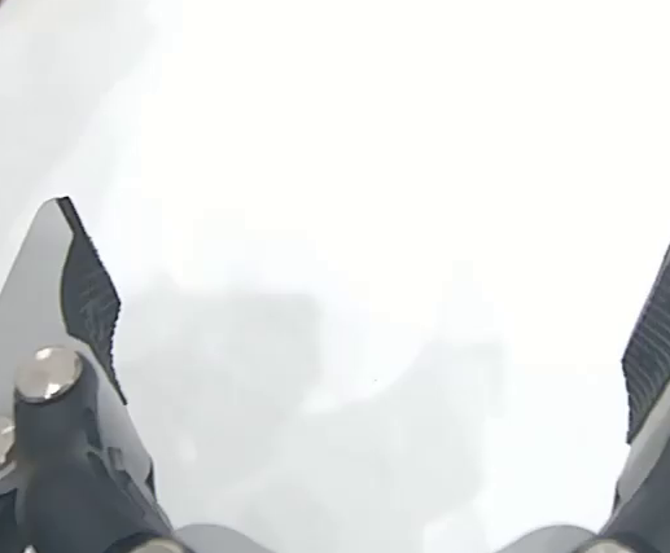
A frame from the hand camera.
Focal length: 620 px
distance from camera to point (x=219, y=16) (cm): 26
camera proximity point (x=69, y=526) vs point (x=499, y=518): point (x=69, y=526)
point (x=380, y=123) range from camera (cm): 25
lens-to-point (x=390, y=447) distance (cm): 22
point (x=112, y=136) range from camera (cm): 24
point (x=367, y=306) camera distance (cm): 23
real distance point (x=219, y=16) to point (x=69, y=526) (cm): 23
